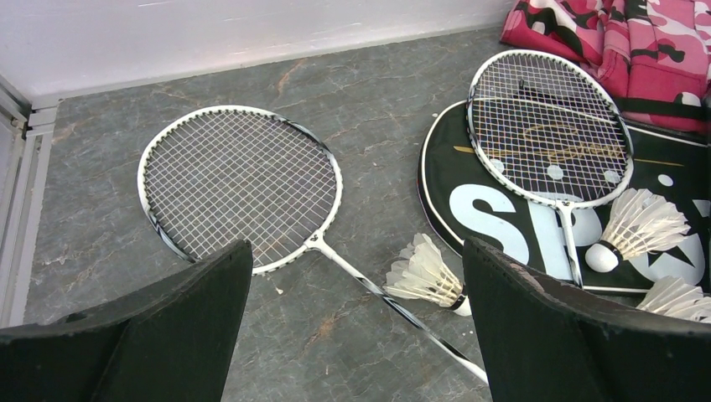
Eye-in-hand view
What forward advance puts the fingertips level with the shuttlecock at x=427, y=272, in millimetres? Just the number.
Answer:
70
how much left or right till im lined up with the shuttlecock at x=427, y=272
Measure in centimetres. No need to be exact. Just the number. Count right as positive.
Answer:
+6
